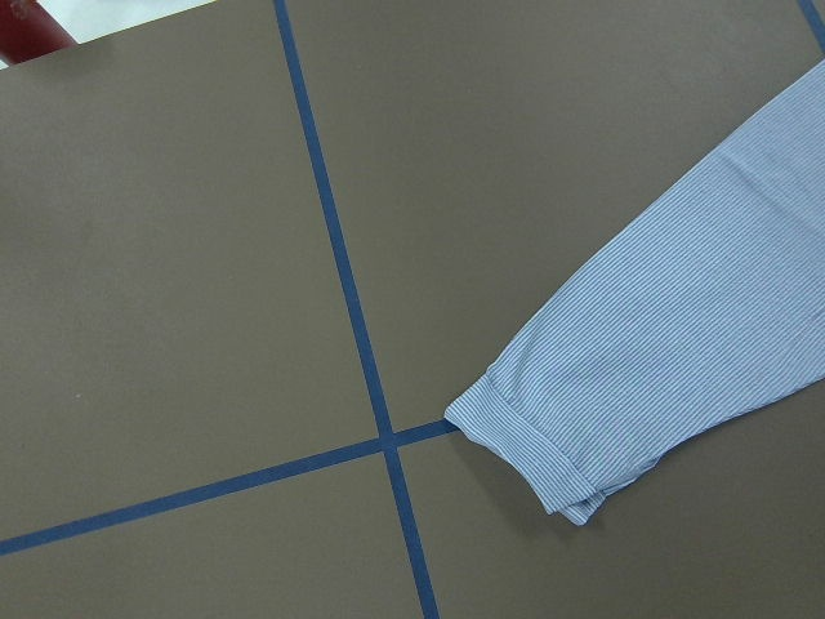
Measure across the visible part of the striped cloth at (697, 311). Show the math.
Actual span ≈ 15.2 cm
Endpoints: (625, 229), (775, 399)
Span in the image = √((775 − 625)² + (399 − 229)²) = 227 px
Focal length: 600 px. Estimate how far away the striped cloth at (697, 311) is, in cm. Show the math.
Depth = focal length × actual span / span in the image = 600 × 15.2 / 227 = 40.2 cm
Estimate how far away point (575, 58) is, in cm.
47.2
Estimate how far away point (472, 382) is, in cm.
42.5
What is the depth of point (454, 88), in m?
0.48
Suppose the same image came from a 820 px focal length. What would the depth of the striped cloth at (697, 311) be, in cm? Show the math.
Depth = focal length × actual span / span in the image = 820 × 15.2 / 227 = 54.9 cm
